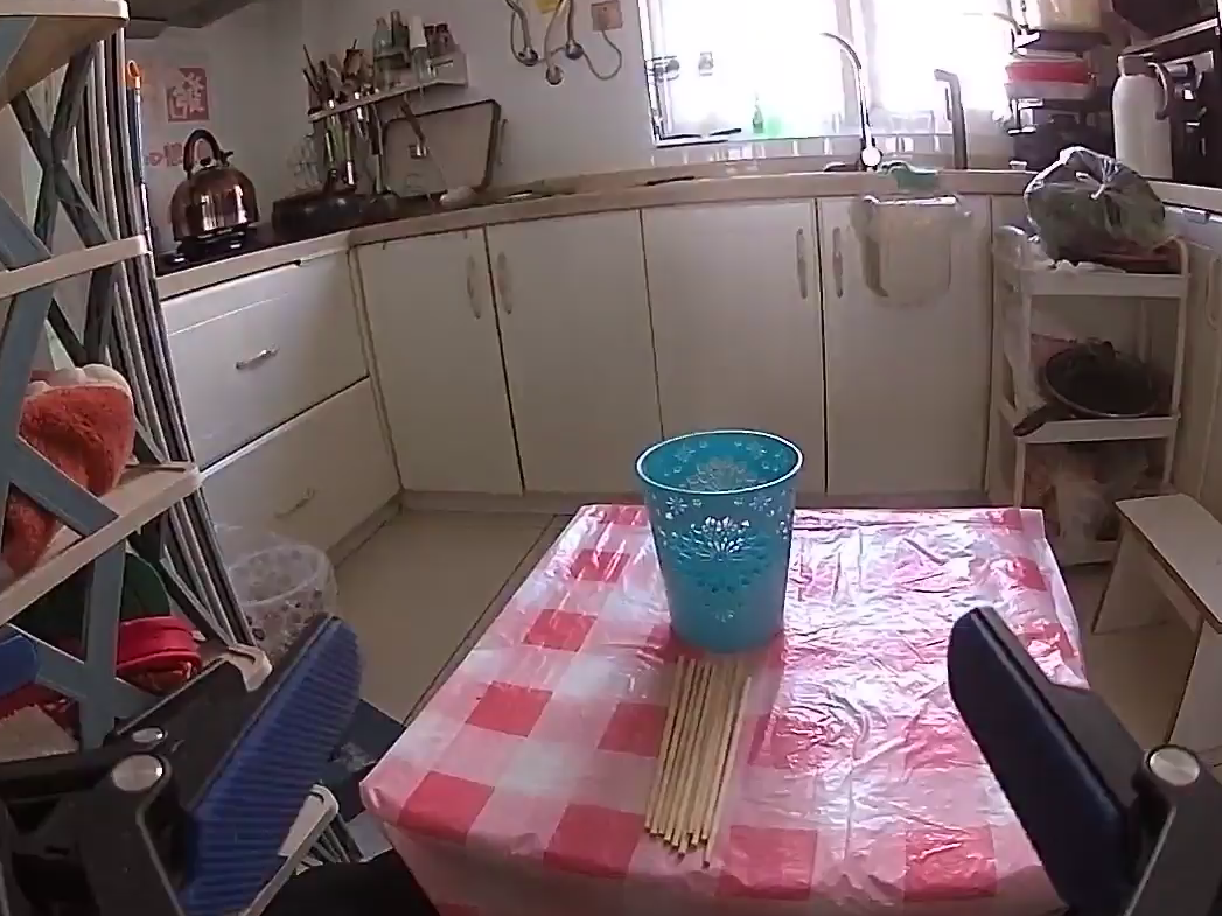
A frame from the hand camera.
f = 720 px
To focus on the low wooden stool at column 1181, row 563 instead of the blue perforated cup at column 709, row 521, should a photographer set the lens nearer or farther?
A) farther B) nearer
A)
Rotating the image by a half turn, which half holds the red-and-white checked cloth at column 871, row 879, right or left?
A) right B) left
B)
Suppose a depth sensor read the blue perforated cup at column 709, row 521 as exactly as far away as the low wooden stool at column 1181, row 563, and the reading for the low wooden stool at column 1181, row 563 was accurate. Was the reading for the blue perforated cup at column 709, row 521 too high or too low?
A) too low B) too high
B)
